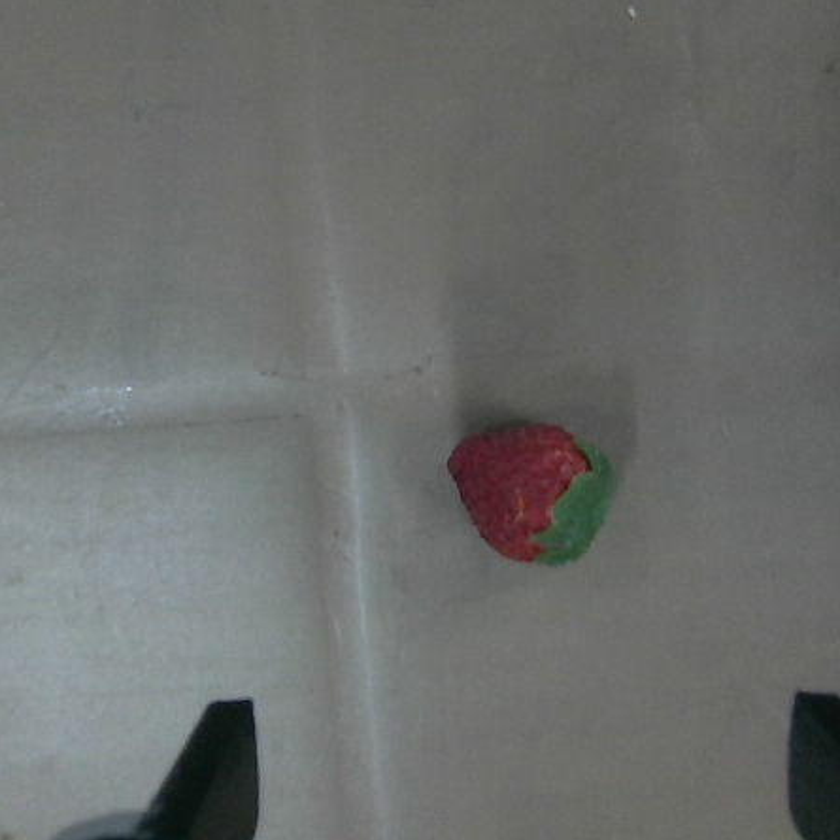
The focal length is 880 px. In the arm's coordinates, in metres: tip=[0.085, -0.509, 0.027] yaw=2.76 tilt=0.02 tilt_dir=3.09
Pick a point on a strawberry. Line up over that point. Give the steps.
Strawberry: at (535, 487)
Where the gripper would land: (506, 650)
Gap right in the image ≈ 0.006 m
Gap up in the image ≈ 0.039 m
Image right, in the arm's axes = (cos(yaw), sin(yaw)) = (cos(2.76), sin(2.76)) = (-0.928, 0.372)
Image up, in the arm's axes = (-sin(yaw), cos(yaw)) = (-0.372, -0.928)
Move = gap right × image right + gap up × image up = 0.006 × (-0.928, 0.372) + 0.039 × (-0.372, -0.928) = (-0.020, -0.034) m
Target = tip + move = (0.085, -0.509) + (-0.020, -0.034) = (0.065, -0.543) m
Length of the move = √((-0.020)² + (-0.034)²) = 0.039 m
Lined up to begin with (within 0.02 m)? 0.039 ≥ 0.02, so no
